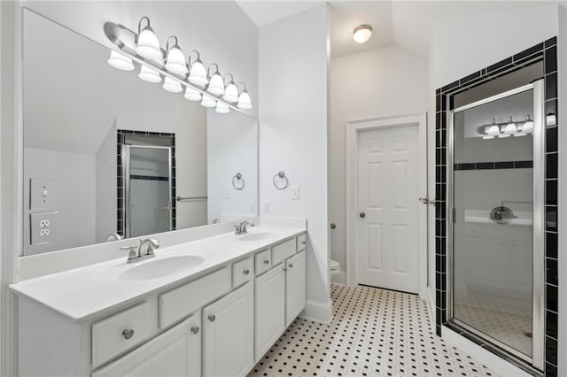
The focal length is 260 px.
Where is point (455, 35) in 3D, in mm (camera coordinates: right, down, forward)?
(1294, -1148, 1921)

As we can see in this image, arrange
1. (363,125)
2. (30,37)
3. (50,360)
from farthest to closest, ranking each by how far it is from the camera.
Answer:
(363,125) → (30,37) → (50,360)

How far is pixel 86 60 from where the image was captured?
1.30m

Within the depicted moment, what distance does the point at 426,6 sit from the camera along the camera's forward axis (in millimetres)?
2014

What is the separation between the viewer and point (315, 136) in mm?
2318

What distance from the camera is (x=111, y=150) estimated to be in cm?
142

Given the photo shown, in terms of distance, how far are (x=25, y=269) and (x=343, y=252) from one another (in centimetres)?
277

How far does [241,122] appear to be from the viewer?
95.3 inches

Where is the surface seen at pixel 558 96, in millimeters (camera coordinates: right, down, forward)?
(1511, -508, 1404)

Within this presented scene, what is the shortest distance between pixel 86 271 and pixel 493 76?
2.64 m

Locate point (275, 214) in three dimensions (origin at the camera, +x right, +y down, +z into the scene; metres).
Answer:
(-0.08, 0.25, 2.49)

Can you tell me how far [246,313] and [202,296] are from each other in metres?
0.42

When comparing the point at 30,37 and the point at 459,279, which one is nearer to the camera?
the point at 30,37

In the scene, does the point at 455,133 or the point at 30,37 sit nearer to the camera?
the point at 30,37

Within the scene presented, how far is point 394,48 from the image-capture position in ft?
9.41

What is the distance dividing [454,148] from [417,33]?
1171 mm

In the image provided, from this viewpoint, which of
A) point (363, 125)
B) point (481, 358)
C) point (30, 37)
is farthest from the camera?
point (363, 125)

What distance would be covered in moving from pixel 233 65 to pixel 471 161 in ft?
7.05

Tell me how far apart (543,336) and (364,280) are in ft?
5.64

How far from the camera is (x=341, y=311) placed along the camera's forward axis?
247cm

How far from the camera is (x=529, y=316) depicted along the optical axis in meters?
1.67

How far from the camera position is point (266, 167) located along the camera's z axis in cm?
255

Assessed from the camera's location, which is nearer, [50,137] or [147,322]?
[147,322]
